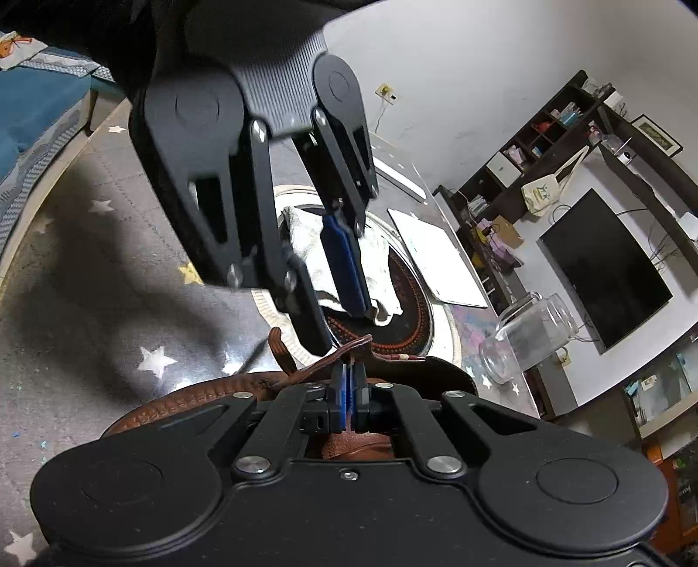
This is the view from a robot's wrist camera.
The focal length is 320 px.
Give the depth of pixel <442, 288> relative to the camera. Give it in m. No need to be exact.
Approx. 0.5 meters
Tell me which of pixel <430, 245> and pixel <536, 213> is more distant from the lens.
Pixel <536, 213>
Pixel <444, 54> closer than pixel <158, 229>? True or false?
False
